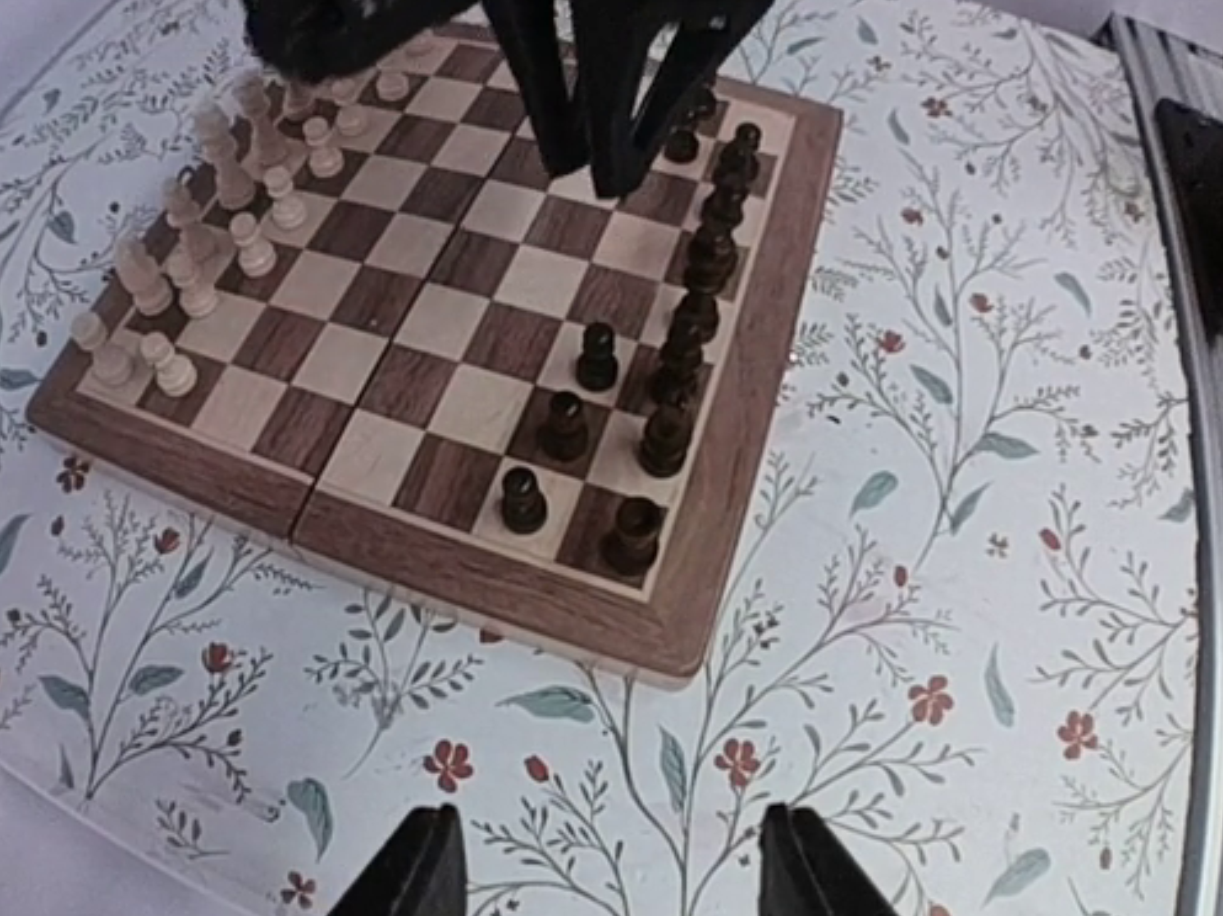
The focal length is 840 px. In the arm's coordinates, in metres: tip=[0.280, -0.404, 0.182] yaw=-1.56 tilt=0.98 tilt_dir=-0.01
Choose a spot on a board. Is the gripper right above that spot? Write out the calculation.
Board: pixel (380, 375)
Spot straight below the gripper: (594, 859)
Error right in the image ≈ -0.080 m
Error up in the image ≈ 0.164 m
Image right, in the arm's axes = (cos(yaw), sin(yaw)) = (cos(-1.56), sin(-1.56)) = (0.011, -1.000)
Image up, in the arm's axes = (-sin(yaw), cos(yaw)) = (1.000, 0.011)
Move = error right × image right + error up × image up = -0.080 × (0.011, -1.000) + 0.164 × (1.000, 0.011) = (0.163, 0.082) m
New position = tip + move = (0.280, -0.404) + (0.163, 0.082) = (0.443, -0.322) m
Distance to move = √(0.163² + 0.082²) = 0.182 m
Lined up (within 0.02 m)? 0.182 ≥ 0.02, so no
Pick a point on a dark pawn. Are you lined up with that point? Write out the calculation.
Dark pawn: pixel (522, 493)
Spot straight below the gripper: (594, 859)
Error right in the image ≈ -0.023 m
Error up in the image ≈ 0.108 m
Image right, in the arm's axes = (cos(yaw), sin(yaw)) = (cos(-1.56), sin(-1.56)) = (0.011, -1.000)
Image up, in the arm's axes = (-sin(yaw), cos(yaw)) = (1.000, 0.011)
Move = error right × image right + error up × image up = -0.023 × (0.011, -1.000) + 0.108 × (1.000, 0.011) = (0.108, 0.024) m
New position = tip + move = (0.280, -0.404) + (0.108, 0.024) = (0.388, -0.380) m
Distance to move = √(0.108² + 0.024²) = 0.111 m
Lined up (within 0.02 m)? 0.111 ≥ 0.02, so no
